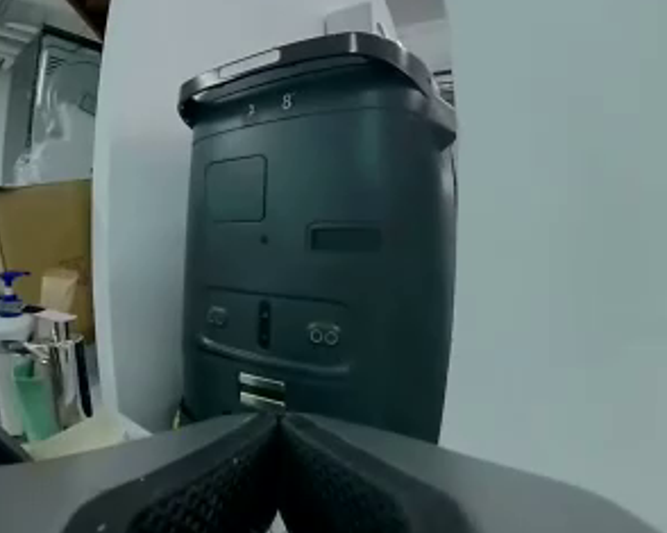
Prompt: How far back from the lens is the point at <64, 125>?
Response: It's 124.5 cm away.

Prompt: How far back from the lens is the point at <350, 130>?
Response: It's 53.9 cm away.

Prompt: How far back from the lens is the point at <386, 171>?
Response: It's 53.6 cm away.

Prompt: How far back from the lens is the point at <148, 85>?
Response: It's 75.3 cm away.

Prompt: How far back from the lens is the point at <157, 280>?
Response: It's 83.8 cm away.

